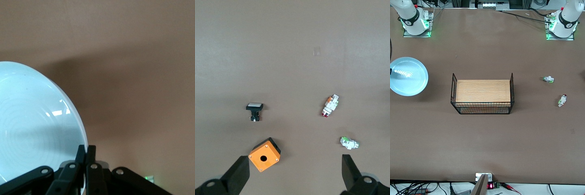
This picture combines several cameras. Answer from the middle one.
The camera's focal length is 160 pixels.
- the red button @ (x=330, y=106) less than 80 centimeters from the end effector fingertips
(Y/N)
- Y.
